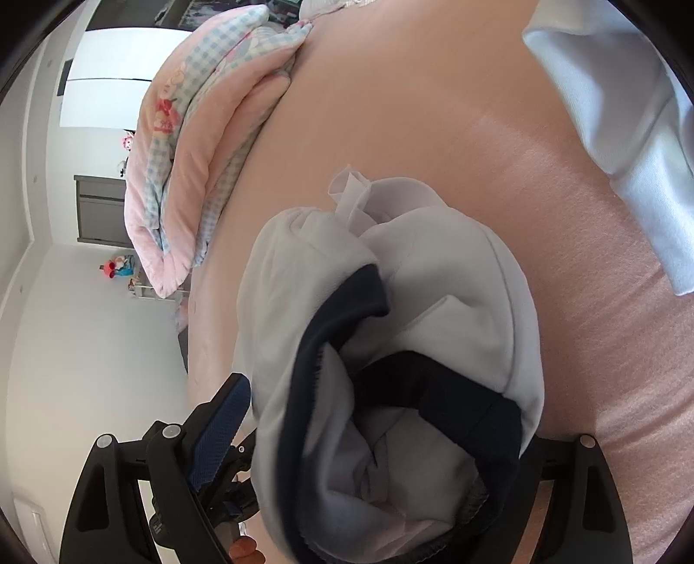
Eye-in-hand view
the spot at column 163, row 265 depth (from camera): 30.3in
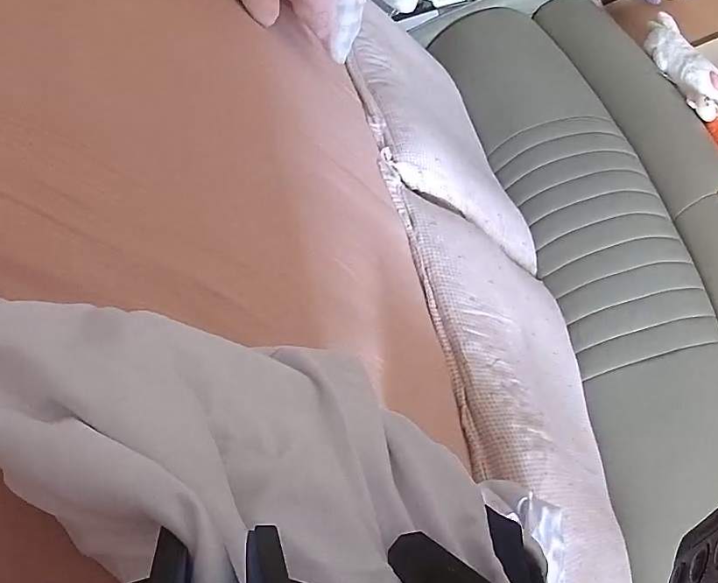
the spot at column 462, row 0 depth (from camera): 53.4in
